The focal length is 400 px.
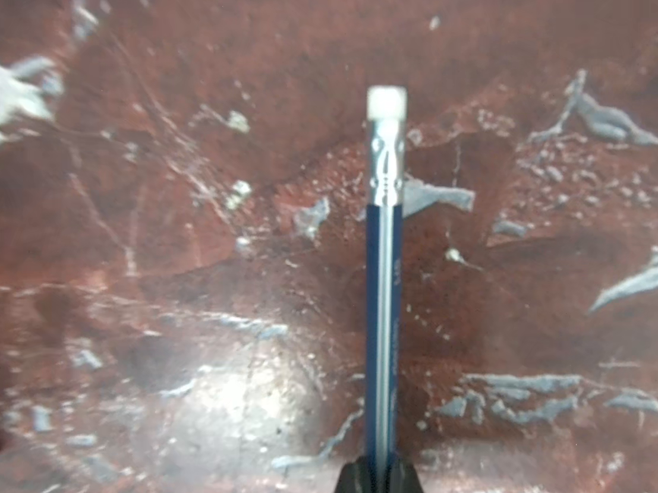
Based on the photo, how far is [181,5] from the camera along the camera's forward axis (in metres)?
0.090

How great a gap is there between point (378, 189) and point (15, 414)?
114mm

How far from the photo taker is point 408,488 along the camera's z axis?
0.080 metres

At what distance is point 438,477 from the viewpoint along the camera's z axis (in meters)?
0.103

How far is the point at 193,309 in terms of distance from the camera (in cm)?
10.4

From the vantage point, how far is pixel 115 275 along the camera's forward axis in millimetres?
106

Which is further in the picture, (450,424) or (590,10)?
(450,424)

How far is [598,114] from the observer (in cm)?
8.0

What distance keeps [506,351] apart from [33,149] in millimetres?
121

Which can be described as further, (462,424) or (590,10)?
(462,424)

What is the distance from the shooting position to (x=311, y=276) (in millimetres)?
98

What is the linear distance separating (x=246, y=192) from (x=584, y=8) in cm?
8.1

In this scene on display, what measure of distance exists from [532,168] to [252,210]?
0.064 meters

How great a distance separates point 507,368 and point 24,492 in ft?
0.457

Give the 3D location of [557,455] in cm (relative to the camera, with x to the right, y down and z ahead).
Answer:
(5.9, 5.1, 9.6)

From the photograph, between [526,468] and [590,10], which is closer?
[590,10]

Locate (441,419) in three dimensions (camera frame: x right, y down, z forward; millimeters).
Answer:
(29, 42, 100)

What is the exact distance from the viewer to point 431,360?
9.7cm

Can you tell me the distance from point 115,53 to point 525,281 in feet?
0.341

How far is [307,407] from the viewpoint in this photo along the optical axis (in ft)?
0.344

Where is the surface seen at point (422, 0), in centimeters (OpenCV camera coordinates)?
(2.0, -4.7, 8.2)
